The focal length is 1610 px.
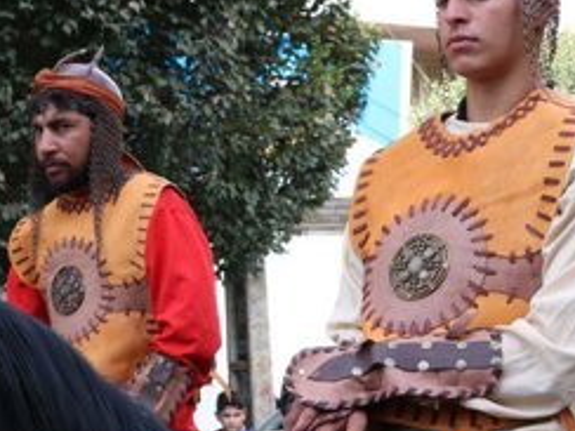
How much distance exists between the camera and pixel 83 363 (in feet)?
10.1

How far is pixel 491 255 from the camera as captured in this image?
3401 millimetres

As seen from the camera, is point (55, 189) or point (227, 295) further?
point (227, 295)

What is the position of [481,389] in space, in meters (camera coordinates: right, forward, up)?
(0.37, 3.18, -0.34)

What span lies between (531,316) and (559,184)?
0.97 feet

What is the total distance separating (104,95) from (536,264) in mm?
2227

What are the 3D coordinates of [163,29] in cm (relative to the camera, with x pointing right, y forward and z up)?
(-102, 1333, 154)

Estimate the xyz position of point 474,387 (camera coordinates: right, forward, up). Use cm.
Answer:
(36, 318, -33)

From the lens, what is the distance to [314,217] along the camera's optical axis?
76.5 feet

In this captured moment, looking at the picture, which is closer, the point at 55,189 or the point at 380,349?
the point at 380,349

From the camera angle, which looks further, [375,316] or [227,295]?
[227,295]

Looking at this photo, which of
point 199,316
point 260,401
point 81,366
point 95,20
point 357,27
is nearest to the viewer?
point 81,366

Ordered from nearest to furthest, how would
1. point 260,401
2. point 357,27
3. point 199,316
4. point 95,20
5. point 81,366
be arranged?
1. point 81,366
2. point 199,316
3. point 95,20
4. point 357,27
5. point 260,401

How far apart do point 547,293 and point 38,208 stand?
2511mm

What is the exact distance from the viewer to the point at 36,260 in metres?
5.31

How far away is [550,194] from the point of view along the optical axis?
3.38 meters

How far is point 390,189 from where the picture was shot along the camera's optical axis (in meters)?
3.68

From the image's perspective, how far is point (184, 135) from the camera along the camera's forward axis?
1337 centimetres

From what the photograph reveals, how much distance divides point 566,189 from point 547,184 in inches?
1.6

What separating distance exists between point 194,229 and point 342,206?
62.0ft

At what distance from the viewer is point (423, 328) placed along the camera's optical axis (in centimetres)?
343

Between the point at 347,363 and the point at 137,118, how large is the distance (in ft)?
32.1

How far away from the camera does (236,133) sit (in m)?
14.1
